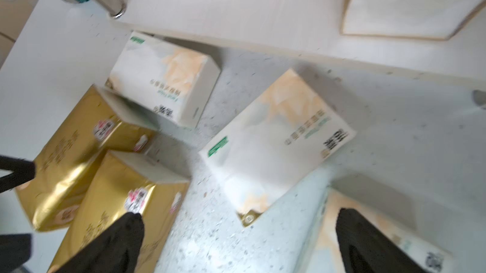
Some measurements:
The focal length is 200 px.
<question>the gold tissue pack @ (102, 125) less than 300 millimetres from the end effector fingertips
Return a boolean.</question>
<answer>True</answer>
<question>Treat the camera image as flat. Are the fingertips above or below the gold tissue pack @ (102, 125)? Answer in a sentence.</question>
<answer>The fingertips appear below the gold tissue pack @ (102, 125) in the camera image.</answer>
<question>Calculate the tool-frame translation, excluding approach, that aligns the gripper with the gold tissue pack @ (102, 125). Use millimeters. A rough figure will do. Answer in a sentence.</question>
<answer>To line the gripper up with the gold tissue pack @ (102, 125) in its own frame, it should move 162 millimetres left and 39 millimetres down.</answer>
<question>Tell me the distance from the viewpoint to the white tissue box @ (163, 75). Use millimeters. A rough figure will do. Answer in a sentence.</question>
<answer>From the lens, the white tissue box @ (163, 75) is about 261 millimetres away.</answer>
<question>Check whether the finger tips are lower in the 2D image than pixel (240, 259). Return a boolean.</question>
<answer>False.</answer>
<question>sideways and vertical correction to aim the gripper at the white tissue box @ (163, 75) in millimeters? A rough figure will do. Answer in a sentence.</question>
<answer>Lining the jaws up with the white tissue box @ (163, 75) requires a translation of 95 millimetres left and 7 millimetres up.</answer>
